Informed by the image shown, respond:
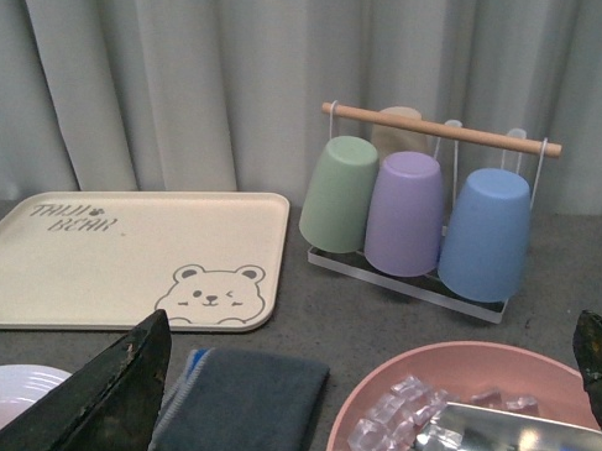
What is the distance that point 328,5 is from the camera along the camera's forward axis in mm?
561

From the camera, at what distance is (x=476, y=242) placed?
1.401ft

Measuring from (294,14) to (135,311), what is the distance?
379 mm

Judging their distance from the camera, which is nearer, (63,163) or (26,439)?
(26,439)

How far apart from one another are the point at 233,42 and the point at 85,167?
0.926 feet

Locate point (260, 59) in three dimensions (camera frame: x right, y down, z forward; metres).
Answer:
(-0.051, -0.207, 0.612)

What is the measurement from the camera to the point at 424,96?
0.612 metres

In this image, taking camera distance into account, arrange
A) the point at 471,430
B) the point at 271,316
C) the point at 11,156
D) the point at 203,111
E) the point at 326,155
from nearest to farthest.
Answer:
the point at 471,430 → the point at 326,155 → the point at 271,316 → the point at 203,111 → the point at 11,156

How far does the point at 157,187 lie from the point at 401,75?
0.388 metres

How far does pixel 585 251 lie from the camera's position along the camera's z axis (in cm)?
61.0

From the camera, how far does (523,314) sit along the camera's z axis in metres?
0.514

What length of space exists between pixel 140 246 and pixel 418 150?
1.200 feet

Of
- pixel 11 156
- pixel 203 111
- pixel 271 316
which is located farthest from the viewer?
pixel 11 156

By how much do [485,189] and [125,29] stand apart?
47.8cm

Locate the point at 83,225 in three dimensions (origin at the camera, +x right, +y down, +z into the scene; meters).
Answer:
(-0.295, 0.000, 0.680)

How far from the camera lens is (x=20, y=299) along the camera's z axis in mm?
558

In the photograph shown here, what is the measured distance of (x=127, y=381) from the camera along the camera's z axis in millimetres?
83

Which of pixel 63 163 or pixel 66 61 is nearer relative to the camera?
pixel 66 61

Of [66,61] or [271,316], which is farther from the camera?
[66,61]

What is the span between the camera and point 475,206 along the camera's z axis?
418 millimetres

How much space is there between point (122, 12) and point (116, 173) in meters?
0.225

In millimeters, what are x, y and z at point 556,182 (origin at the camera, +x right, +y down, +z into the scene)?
(368, -62, 688)

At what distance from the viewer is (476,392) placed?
1.151ft
